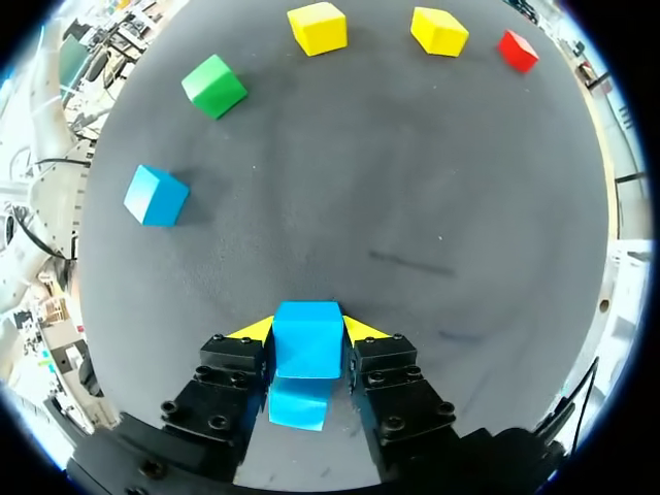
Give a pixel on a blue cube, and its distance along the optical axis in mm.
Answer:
(307, 339), 83 mm

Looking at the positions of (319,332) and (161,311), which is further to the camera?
(161,311)

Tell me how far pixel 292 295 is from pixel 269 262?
0.073 feet

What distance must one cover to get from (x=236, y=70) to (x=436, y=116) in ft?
0.485

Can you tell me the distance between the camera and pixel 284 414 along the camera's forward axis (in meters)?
0.088

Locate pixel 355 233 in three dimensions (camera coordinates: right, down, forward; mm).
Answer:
(21, -3, 112)

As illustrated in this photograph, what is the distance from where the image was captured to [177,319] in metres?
0.130

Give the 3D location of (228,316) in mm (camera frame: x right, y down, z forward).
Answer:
(-55, 48, 123)

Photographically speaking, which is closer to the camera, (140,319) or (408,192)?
(408,192)

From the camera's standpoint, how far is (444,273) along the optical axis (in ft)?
0.344

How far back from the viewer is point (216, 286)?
0.408ft

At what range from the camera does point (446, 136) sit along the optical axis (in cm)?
10.3

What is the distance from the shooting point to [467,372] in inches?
3.97

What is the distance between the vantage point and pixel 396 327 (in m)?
0.109

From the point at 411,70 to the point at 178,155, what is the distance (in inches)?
6.95

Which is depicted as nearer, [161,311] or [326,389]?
[326,389]

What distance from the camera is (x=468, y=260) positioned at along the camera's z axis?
0.336ft

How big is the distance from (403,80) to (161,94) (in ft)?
0.699
